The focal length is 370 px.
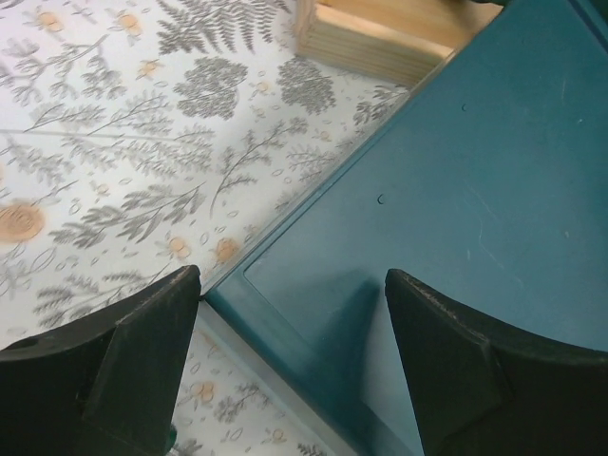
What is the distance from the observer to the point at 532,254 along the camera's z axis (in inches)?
7.12

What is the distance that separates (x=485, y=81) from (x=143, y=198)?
9.37 inches

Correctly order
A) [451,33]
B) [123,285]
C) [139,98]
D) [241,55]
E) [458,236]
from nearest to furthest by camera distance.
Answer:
[458,236], [123,285], [139,98], [241,55], [451,33]

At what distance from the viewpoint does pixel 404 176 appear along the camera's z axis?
0.538ft

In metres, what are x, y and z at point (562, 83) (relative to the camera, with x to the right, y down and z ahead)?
(0.151, -0.084, 0.209)

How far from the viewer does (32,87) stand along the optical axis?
27.0cm

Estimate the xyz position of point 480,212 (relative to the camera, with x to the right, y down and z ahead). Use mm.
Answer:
(87, -9, 175)

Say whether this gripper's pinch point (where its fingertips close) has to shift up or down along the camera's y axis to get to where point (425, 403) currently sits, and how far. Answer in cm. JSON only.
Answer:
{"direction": "down", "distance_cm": 3.2}

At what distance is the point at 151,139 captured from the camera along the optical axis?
0.293 m

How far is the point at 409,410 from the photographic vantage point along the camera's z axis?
14.5 cm

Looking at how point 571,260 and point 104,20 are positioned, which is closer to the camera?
point 571,260

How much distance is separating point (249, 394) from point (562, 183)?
0.245m

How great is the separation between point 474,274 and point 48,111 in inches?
11.87

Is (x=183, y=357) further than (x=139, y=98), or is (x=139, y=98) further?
(x=139, y=98)

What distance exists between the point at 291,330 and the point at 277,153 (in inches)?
8.84

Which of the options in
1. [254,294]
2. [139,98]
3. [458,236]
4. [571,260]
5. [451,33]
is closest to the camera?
[254,294]

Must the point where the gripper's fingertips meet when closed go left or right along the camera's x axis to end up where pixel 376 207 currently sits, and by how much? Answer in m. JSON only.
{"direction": "right", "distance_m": 0.035}

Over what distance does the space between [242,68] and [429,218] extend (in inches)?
9.69

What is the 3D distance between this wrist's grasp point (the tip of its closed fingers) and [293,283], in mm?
13

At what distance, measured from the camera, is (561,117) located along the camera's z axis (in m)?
0.204

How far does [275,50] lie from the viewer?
0.352m

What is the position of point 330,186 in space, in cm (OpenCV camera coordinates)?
(1.4, -1.8, 15.1)

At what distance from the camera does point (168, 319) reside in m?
0.114

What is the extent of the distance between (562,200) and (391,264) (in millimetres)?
112

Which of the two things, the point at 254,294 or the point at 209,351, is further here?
the point at 209,351

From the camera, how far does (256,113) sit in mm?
331

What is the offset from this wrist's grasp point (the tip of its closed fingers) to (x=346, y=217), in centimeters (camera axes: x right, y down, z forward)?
(2.1, -2.4, 0.1)
